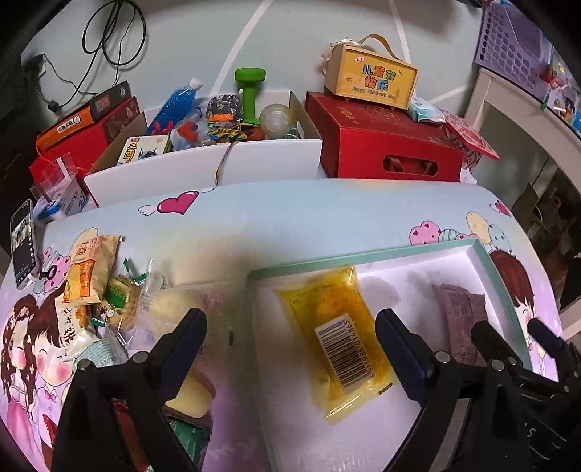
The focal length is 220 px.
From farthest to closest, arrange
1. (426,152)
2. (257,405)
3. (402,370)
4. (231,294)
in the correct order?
(426,152) → (231,294) → (257,405) → (402,370)

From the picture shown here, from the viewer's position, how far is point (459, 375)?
5.2 cm

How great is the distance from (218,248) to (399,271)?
19.2 centimetres

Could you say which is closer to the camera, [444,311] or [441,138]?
[444,311]

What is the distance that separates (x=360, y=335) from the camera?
5.07 inches

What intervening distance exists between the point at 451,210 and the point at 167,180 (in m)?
0.446

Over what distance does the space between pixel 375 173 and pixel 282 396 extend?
0.373m

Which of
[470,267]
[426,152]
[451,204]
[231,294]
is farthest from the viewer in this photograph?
[426,152]

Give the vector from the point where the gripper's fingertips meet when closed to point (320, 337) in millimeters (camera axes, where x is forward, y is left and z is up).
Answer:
(6, -20, -22)

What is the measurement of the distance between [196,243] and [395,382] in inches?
9.27

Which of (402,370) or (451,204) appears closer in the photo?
(402,370)

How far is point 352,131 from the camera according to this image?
32.4cm

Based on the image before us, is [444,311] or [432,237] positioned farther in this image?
[432,237]

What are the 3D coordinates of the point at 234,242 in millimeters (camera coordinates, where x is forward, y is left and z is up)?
(229, 58, 8)

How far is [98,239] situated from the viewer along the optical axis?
0.177m

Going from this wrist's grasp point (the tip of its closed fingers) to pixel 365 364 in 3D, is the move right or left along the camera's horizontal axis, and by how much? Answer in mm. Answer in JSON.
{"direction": "right", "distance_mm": 48}

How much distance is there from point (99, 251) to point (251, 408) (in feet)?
0.691

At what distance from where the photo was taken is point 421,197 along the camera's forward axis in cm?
29.9

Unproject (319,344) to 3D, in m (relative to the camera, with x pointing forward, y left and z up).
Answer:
(0.136, -0.020, -0.062)

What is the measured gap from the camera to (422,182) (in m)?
0.329

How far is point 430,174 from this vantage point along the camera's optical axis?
1.276 feet

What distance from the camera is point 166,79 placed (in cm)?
37.9

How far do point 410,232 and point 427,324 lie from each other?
0.121 meters

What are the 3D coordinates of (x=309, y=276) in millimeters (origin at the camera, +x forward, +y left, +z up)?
(191, -17, -23)

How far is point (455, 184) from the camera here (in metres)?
0.332

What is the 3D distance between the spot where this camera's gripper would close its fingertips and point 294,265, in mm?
58

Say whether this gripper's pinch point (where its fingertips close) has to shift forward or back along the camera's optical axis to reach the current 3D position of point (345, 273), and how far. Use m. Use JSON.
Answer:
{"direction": "forward", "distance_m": 0.041}
